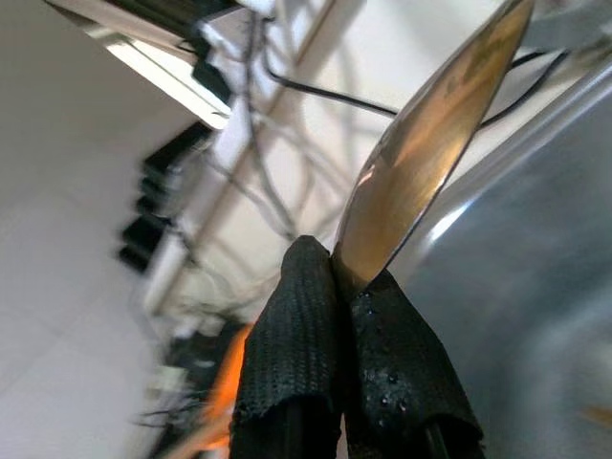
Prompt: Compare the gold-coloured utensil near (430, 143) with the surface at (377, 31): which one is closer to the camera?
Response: gold-coloured utensil near (430, 143)

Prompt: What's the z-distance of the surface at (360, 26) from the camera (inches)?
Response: 14.6

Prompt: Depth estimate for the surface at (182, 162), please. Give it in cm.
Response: 50.0

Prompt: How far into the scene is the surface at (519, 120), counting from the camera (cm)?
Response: 32.7

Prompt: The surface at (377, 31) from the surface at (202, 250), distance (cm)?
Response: 46.6

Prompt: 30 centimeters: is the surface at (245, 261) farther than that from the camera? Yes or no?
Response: yes

